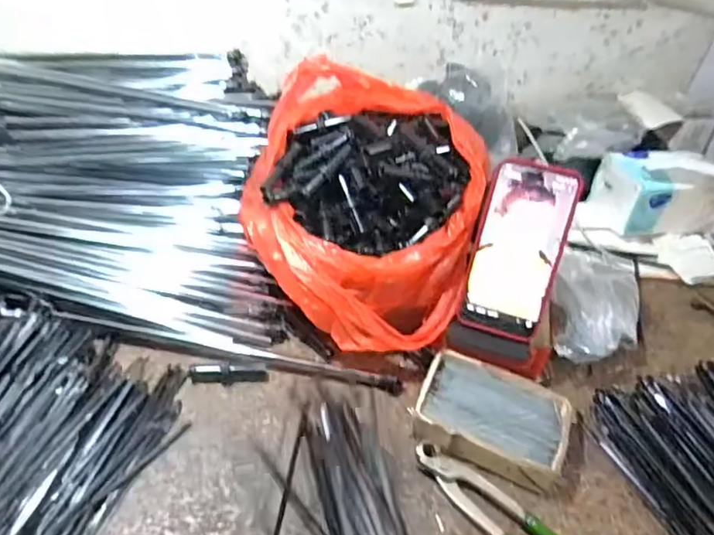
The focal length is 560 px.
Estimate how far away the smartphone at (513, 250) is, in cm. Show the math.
Edge pixels: (544, 163), (493, 333)
Physical span across the line of sight ≈ 16.7 cm
Span in pixels = √((544 − 493)² + (333 − 163)²) = 177 px
Depth = focal length × physical span / span in pixels = 560 × 16.7 / 177 = 52.8 cm
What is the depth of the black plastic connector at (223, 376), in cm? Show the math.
Edge pixels: (187, 374), (268, 374)
Physical span across the line of sight ≈ 7.9 cm
Span in pixels = 268 − 187 = 81 px
Depth = focal length × physical span / span in pixels = 560 × 7.9 / 81 = 54.6 cm
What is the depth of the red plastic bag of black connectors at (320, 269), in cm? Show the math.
Edge pixels: (434, 96), (342, 352)
Physical span across the line of sight ≈ 28.6 cm
Span in pixels = √((434 − 342)² + (352 − 96)²) = 272 px
Depth = focal length × physical span / span in pixels = 560 × 28.6 / 272 = 58.9 cm
